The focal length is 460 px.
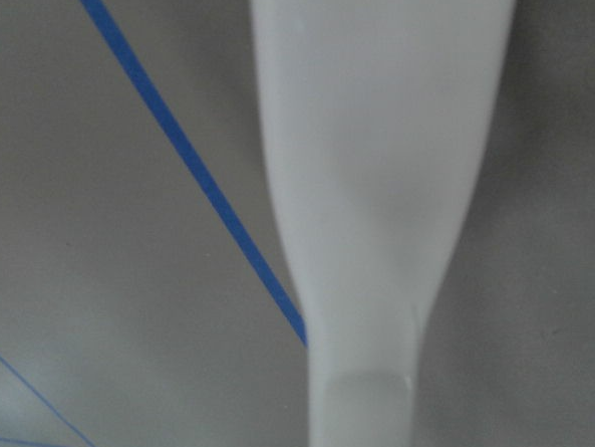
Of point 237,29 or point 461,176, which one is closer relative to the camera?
point 461,176

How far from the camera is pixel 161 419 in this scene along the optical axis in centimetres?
41.0

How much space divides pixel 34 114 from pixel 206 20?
12.1 centimetres

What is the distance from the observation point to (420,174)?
137mm

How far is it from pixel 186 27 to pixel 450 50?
0.101m

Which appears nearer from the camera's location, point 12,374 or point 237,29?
point 237,29

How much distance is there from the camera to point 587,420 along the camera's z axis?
0.212 metres

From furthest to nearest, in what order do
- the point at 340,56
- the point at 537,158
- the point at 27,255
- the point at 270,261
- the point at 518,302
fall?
the point at 27,255, the point at 270,261, the point at 518,302, the point at 537,158, the point at 340,56

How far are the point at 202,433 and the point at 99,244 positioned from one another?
0.202 meters

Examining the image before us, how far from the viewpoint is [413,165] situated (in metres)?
0.135

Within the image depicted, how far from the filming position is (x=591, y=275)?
16.9 centimetres

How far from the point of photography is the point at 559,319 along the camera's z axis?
0.186 metres

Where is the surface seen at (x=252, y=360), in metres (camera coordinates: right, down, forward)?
(-0.029, 0.087, 0.294)

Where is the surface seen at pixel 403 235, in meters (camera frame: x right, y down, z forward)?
(0.033, 0.004, 0.145)

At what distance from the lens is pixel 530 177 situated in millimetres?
157

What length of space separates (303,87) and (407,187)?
0.042 m

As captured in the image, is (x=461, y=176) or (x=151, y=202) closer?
(x=461, y=176)

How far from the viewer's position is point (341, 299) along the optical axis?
0.153 m

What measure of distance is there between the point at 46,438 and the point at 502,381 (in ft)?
1.970

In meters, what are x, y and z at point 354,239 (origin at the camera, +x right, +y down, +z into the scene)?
(0.018, 0.005, 0.145)

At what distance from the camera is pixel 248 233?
0.749ft

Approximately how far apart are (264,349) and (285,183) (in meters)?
0.160

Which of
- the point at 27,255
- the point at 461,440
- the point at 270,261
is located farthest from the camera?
the point at 27,255
